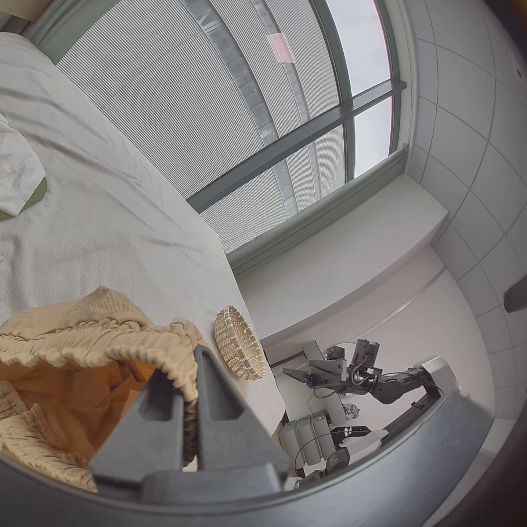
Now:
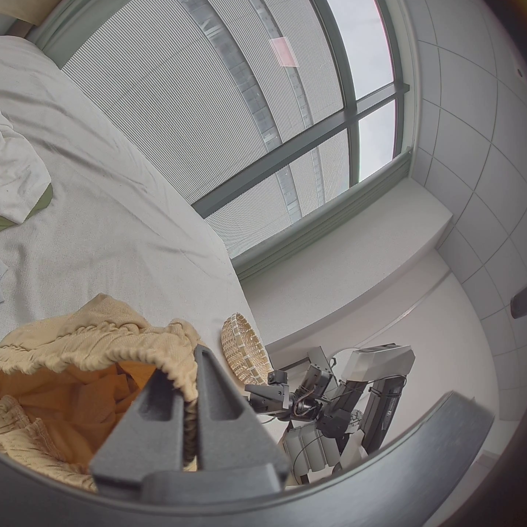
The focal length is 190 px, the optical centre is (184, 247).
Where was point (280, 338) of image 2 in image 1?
[275, 332]
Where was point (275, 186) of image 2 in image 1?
[271, 181]
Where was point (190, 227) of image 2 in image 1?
[184, 222]
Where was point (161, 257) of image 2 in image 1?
[154, 250]
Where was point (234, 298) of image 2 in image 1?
[229, 292]
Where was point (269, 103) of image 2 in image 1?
[264, 98]
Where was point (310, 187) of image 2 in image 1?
[305, 182]
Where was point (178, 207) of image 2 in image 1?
[173, 201]
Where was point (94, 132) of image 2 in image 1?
[89, 126]
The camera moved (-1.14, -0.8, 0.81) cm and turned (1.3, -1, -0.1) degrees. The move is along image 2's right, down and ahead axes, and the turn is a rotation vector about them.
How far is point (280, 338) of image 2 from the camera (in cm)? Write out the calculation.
Match in image 1: (275, 332)
Lens distortion: too large to triangulate
Estimated depth ≈ 165.0 cm
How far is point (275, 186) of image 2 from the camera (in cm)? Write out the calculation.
Match in image 1: (271, 181)
Lens distortion: too large to triangulate
Estimated depth ≈ 142.7 cm
